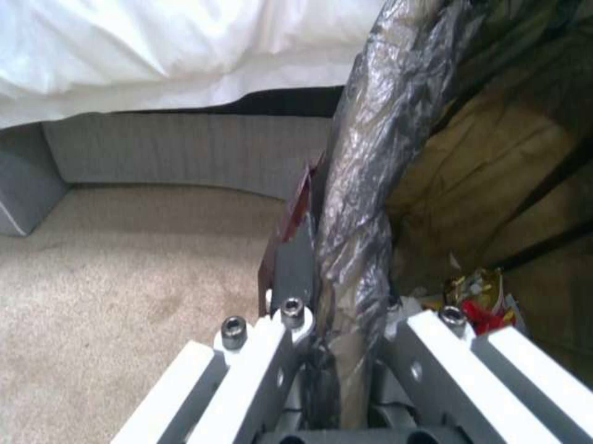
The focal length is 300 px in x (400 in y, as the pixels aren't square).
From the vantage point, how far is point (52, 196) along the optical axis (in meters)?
0.636

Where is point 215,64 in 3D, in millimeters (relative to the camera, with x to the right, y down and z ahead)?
(-103, -154, 383)

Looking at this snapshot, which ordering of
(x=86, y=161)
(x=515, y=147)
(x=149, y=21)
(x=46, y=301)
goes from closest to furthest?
(x=515, y=147) < (x=149, y=21) < (x=46, y=301) < (x=86, y=161)

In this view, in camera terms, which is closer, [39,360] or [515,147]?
[515,147]

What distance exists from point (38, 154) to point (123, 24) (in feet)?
1.291

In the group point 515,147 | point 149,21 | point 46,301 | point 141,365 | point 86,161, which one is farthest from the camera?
point 86,161

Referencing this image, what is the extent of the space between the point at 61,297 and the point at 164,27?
0.391 metres

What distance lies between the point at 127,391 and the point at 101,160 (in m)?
0.404

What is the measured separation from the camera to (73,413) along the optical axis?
1.300ft

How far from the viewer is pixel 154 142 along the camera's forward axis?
0.625 m

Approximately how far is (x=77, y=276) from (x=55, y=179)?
21.8 cm

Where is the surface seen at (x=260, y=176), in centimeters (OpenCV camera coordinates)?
(-7.5, -7.8, 64.2)

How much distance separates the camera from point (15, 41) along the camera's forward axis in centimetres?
38.7

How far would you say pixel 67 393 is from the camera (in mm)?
413

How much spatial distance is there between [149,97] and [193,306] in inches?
10.04

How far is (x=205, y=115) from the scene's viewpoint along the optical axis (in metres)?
0.599

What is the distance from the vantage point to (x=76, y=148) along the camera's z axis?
62.5cm

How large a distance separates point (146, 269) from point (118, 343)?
11.6cm

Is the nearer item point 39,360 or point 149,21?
point 149,21

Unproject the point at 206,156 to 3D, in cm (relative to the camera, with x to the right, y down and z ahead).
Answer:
(-19.2, -11.0, 64.1)

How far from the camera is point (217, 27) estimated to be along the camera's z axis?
35.8cm

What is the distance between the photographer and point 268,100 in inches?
18.25

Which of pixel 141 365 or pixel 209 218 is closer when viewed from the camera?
pixel 141 365
